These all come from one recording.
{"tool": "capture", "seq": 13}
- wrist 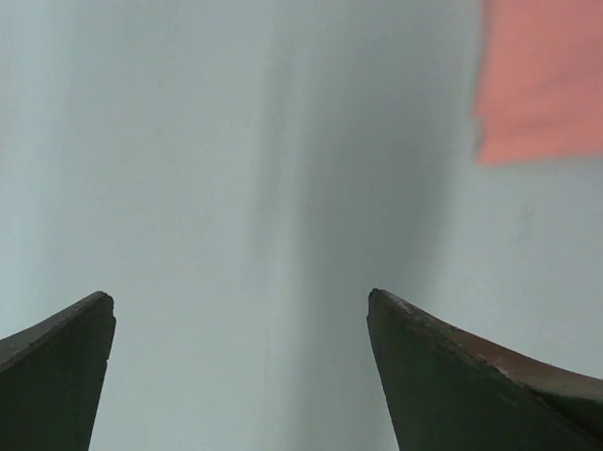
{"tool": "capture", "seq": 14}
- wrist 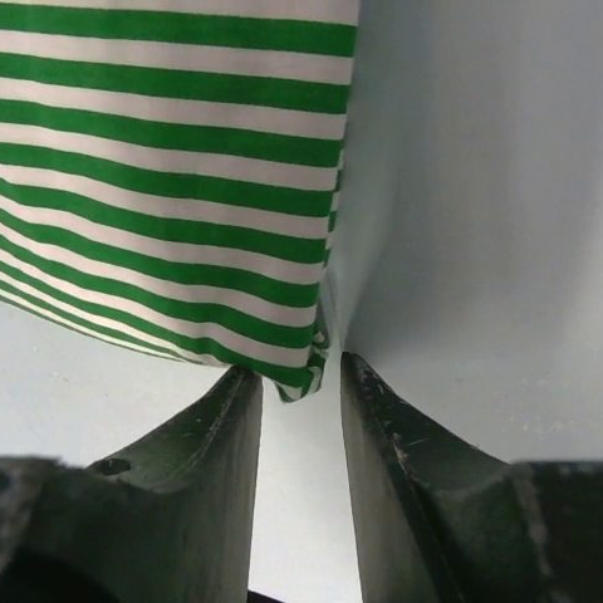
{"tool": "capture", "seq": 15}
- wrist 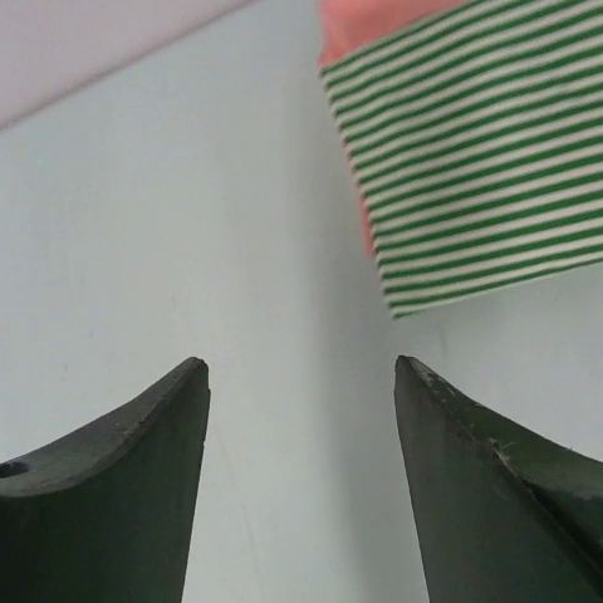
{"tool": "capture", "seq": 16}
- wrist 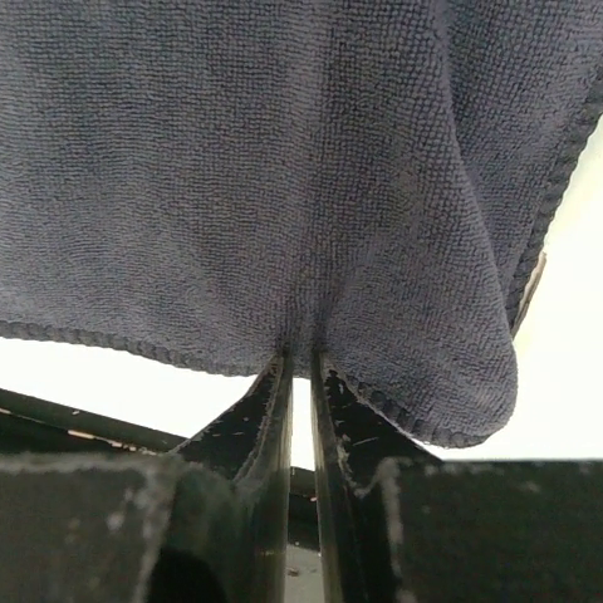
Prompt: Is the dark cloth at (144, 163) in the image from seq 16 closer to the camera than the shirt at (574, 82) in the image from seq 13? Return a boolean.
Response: true

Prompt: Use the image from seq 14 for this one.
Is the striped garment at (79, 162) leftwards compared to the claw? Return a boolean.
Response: true

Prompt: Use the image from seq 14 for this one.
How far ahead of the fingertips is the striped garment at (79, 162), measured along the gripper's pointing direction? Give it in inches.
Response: 0.9 inches

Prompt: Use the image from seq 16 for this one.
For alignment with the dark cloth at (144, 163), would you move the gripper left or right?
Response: left

